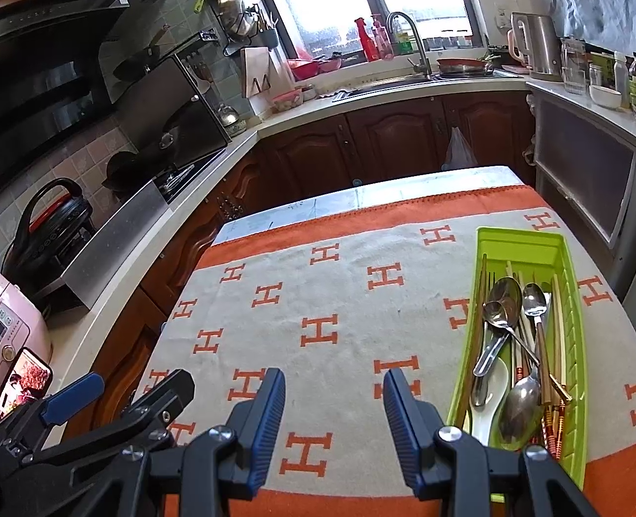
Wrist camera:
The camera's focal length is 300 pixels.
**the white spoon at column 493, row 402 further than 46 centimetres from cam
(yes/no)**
No.

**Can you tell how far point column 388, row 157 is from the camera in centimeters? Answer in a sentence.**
That's 111.0 centimetres.

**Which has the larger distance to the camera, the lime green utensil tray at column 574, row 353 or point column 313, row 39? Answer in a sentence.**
The more distant is point column 313, row 39.

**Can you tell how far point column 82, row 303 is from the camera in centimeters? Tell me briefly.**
Roughly 47.5 centimetres.

